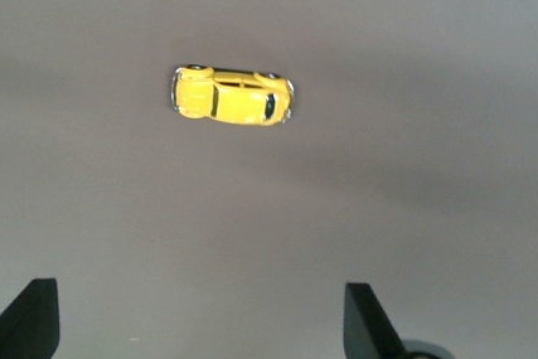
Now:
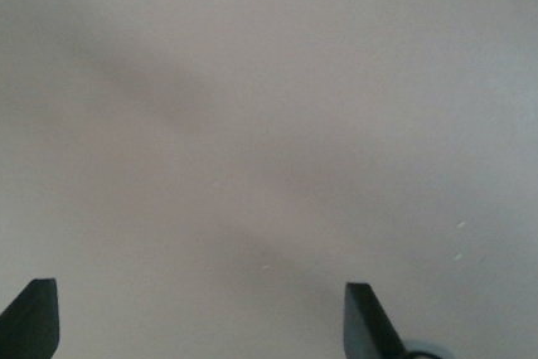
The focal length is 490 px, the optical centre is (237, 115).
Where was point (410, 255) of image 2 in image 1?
[406, 43]
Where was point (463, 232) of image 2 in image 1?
[436, 12]
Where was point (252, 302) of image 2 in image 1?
[313, 123]
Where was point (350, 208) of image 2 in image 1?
[355, 27]
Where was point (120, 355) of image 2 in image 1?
[236, 201]
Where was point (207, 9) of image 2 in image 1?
out of view
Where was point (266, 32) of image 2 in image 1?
out of view
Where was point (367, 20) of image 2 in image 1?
out of view
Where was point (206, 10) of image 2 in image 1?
out of view
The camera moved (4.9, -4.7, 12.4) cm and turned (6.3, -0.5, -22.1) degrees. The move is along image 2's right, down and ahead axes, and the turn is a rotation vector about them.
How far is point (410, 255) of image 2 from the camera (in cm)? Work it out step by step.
Match in image 1: (406, 43)
Lens distortion: small
With the camera's turn undone = (406, 43) rotated by (-6.3, 0.5, 22.1) degrees = (415, 165)
Parallax in y = 165 - 255 = -90 px
Pixels from centre = 165 - 115 = 50 px
Depth = (focal length * move down - pixels from centre * move ahead) / parallax = (490 * (-4.7) - 50 * 12.4) / (-90) = (-2303 - 620) / (-90) = -2923 / (-90) = 32.5 cm
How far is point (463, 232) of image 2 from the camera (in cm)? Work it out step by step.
Match in image 1: (436, 12)
Lens distortion: small
With the camera's turn undone = (436, 12) rotated by (-6.3, 0.5, 22.1) degrees = (453, 148)
Parallax in y = 148 - 232 = -84 px
Pixels from centre = 148 - 115 = 33 px
Depth = (focal length * move down - pixels from centre * move ahead) / parallax = (490 * (-4.7) - 33 * 12.4) / (-84) = (-2303 - 409.2) / (-84) = -2712.2 / (-84) = 32.3 cm
